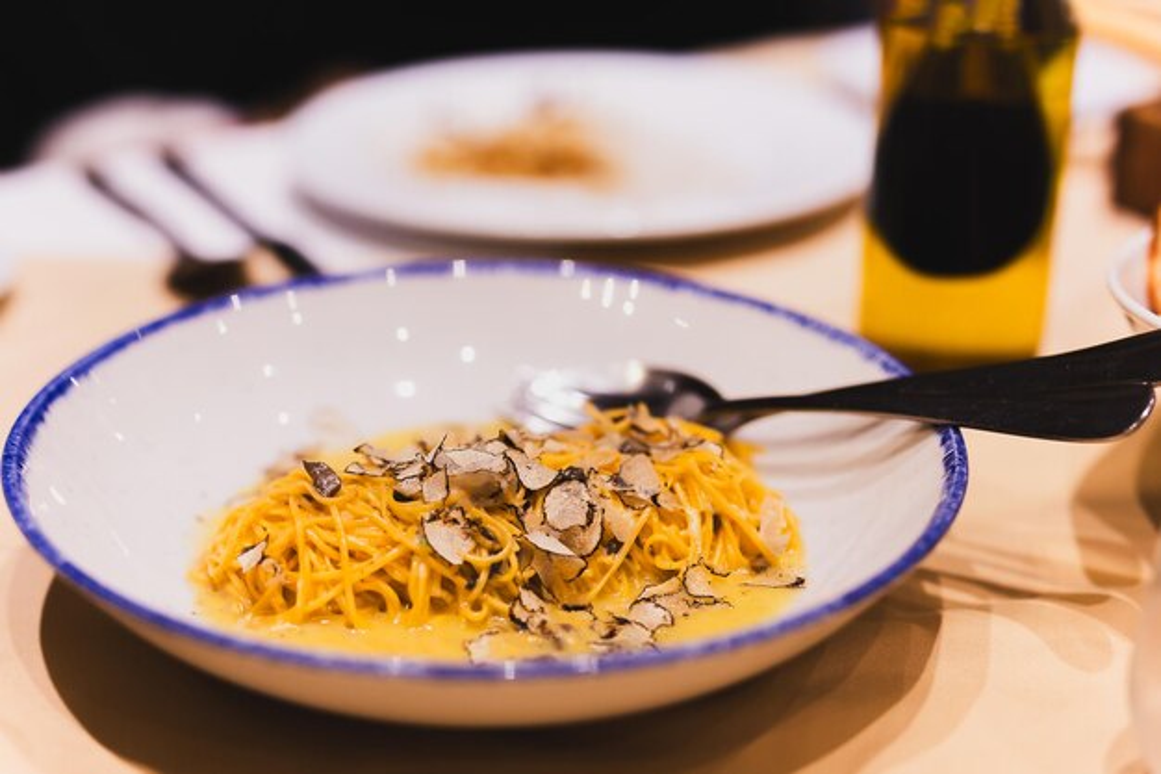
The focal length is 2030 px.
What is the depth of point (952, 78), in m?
0.637
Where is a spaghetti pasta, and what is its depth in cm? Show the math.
Location: (510, 535)
Endpoints: (204, 552), (794, 518)
Size in pixels = √((794 - 204)² + (552 - 518)²) = 591 px
Physical size ≈ 15.4 cm
Distance from the camera = focal length · physical size / size in pixels = 2030 · 15.4 / 591 = 52.9 cm
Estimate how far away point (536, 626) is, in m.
0.501
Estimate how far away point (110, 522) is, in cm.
53.6
